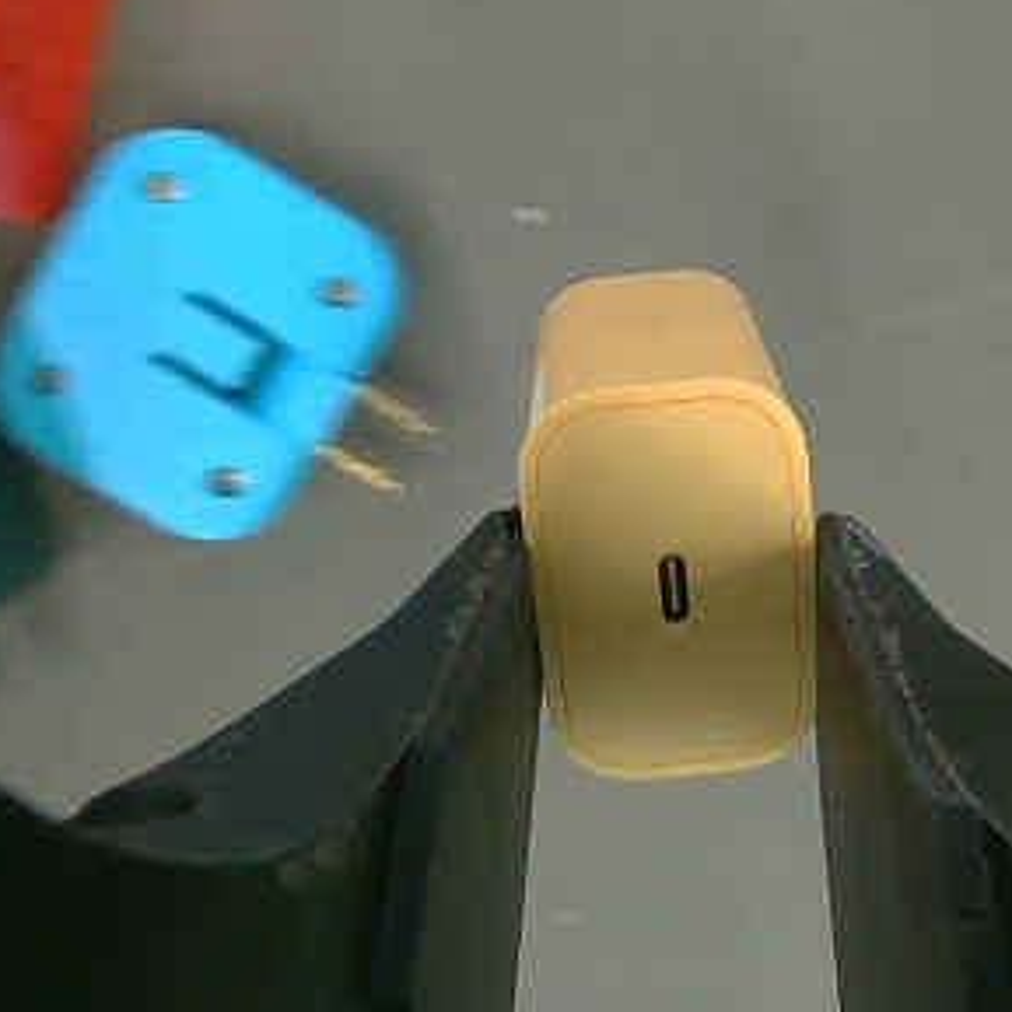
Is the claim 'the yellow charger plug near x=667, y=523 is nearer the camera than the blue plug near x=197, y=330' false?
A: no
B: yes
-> A
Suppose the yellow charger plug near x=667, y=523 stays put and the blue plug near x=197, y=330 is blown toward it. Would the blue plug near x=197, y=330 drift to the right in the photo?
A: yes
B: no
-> A
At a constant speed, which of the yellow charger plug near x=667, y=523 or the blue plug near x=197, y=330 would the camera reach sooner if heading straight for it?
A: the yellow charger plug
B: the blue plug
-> A
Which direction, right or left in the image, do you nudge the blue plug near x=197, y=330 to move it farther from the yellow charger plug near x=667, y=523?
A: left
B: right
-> A
